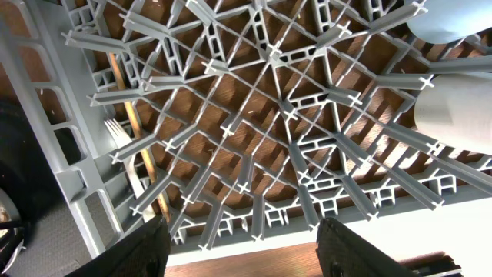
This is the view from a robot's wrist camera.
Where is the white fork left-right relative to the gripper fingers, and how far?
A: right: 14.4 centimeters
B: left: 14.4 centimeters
B

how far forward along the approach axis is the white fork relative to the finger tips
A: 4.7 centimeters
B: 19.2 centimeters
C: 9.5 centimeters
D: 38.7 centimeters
B

